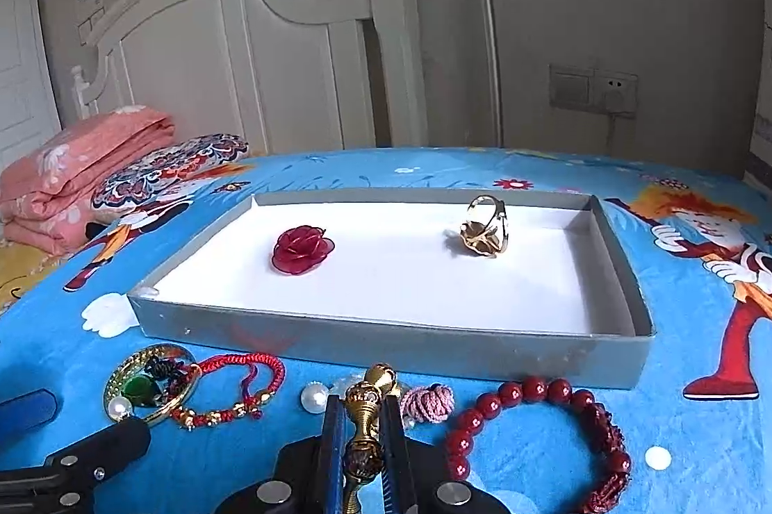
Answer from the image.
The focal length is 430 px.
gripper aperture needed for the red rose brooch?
approx. 4.2 cm
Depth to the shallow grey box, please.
approx. 16.6 cm
